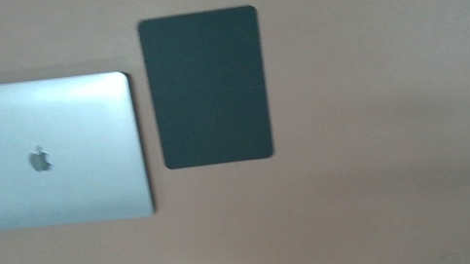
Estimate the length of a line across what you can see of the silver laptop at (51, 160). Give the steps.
Real size ≈ 21.3 cm
Edge pixels: (44, 80), (57, 223)
Size in pixels = √((57 − 44)² + (223 − 80)²) = 144 px
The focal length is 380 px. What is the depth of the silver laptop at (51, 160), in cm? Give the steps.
Depth = focal length × real size ÷ size in pixels = 380 × 21.3 ÷ 144 = 56.2 cm
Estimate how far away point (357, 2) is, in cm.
50.0
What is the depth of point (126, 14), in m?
0.502
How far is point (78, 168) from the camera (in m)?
0.553
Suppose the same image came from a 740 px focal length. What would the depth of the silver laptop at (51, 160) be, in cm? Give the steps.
Depth = focal length × real size ÷ size in pixels = 740 × 21.3 ÷ 144 = 109.5 cm
